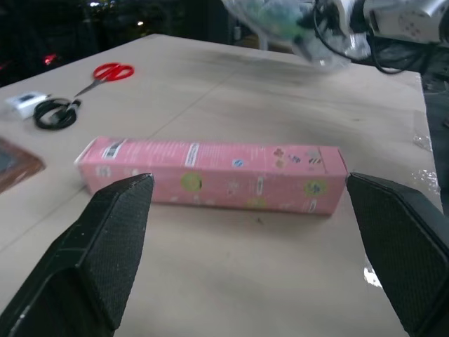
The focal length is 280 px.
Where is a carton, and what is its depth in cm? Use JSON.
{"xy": [287, 178], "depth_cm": 25.5}
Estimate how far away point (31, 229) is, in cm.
26.4
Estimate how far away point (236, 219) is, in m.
0.274
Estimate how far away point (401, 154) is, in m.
0.368
